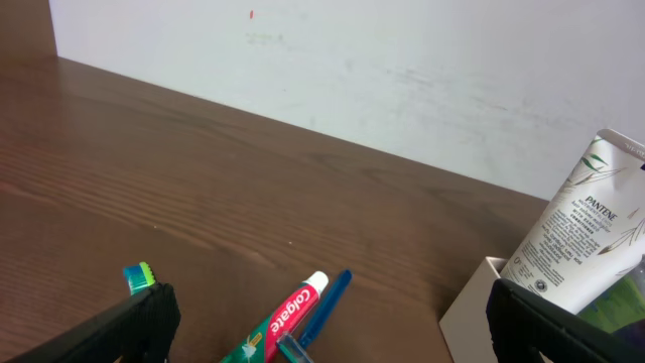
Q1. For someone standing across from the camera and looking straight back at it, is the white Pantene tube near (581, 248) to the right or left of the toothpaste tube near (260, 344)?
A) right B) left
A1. B) left

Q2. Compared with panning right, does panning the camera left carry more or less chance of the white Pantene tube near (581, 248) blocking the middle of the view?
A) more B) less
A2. B) less

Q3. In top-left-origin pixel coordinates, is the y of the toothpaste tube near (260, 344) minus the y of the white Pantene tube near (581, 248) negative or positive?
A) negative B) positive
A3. B) positive

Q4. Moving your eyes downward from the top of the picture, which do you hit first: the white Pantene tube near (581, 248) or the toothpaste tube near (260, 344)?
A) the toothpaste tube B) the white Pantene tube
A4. B) the white Pantene tube

